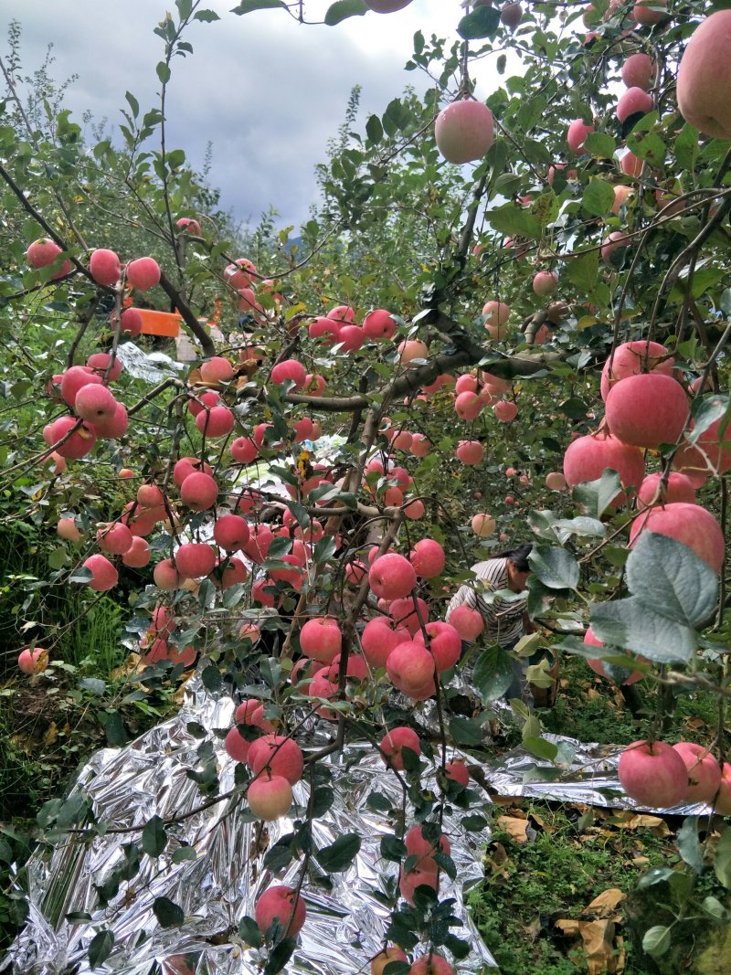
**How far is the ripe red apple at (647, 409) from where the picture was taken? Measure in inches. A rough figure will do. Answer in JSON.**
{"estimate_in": 30}

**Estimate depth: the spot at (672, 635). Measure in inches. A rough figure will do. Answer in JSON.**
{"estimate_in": 22}

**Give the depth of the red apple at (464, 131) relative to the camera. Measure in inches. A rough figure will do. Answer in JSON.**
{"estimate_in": 39}

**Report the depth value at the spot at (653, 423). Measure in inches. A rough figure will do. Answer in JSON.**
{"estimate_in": 30}

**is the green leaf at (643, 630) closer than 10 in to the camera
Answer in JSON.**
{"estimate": false}

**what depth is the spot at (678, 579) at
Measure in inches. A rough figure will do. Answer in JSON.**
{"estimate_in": 23}

